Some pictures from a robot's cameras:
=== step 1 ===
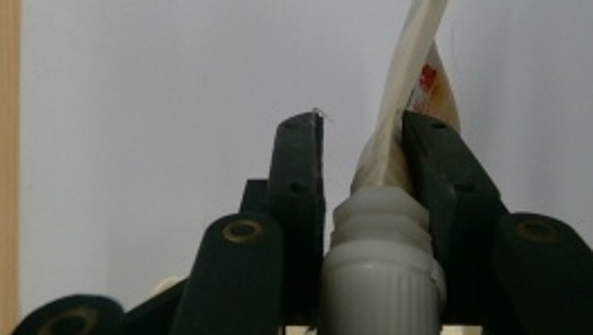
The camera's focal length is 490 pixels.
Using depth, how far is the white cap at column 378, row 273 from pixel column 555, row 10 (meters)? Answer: Around 0.260 m.
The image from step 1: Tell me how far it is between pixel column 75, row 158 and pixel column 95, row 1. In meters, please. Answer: Around 0.123 m.
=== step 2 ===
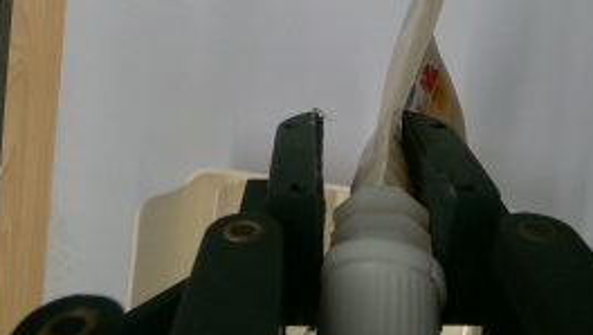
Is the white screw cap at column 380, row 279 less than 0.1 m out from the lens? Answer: Yes.
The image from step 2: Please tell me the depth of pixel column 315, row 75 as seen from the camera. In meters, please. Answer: Around 0.340 m.
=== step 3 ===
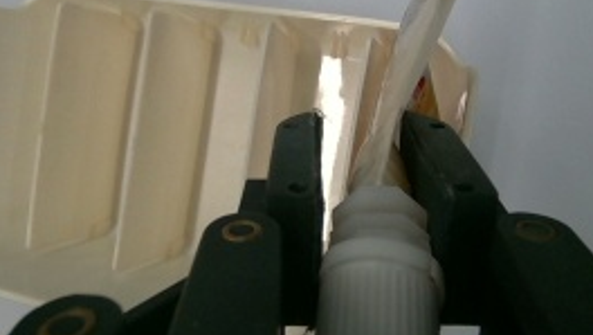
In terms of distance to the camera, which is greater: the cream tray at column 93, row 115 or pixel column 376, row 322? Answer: The cream tray at column 93, row 115.
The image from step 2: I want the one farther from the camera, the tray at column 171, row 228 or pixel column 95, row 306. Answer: The tray at column 171, row 228.
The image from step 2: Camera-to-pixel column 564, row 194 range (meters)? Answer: Around 0.294 m.
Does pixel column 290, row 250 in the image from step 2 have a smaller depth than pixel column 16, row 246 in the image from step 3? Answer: Yes.
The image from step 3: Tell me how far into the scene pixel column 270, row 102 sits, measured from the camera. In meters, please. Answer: Around 0.231 m.
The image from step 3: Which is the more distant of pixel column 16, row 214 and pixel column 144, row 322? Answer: Pixel column 16, row 214.
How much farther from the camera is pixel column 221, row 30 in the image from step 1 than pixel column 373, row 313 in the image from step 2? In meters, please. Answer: 0.264 m.
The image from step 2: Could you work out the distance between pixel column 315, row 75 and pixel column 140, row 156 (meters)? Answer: Around 0.160 m.
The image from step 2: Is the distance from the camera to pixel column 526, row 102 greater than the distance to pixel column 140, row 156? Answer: No.
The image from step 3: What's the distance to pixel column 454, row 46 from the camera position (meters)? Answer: Around 0.248 m.
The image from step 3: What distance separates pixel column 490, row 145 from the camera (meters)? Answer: Around 0.249 m.
